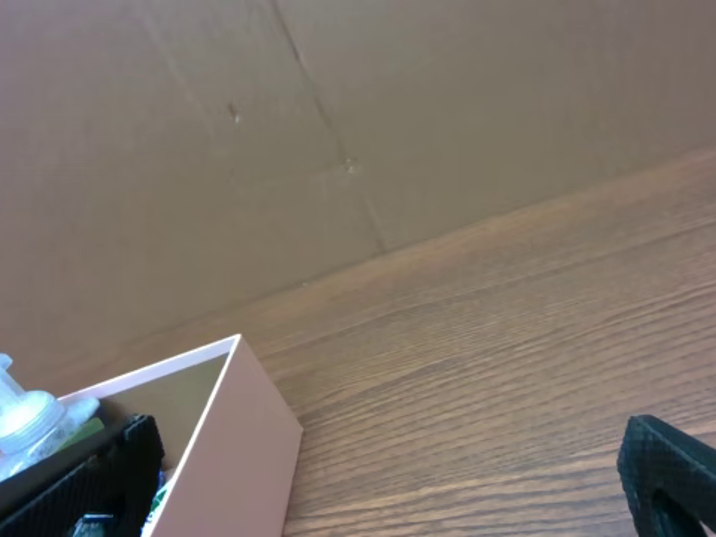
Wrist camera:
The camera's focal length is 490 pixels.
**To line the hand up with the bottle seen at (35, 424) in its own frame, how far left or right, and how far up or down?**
Left: 240 mm; down: 163 mm.

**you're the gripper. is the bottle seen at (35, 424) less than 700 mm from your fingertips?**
Yes.

